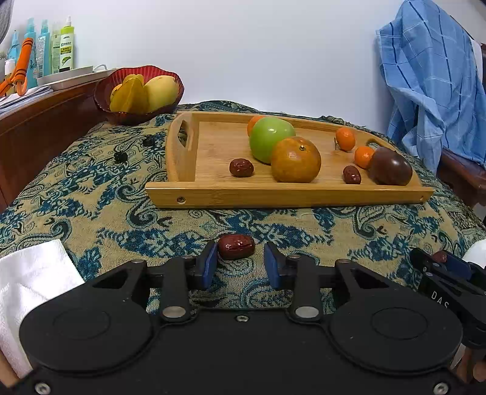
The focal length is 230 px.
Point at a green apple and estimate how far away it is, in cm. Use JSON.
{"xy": [269, 131], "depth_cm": 26.3}
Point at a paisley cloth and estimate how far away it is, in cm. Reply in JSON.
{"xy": [87, 200], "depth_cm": 20.7}
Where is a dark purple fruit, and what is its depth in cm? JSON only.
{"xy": [388, 167], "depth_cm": 25.2}
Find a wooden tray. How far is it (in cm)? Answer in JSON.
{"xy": [198, 169], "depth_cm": 26.0}
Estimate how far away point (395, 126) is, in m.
0.70
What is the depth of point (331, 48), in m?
0.61
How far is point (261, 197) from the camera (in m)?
0.21
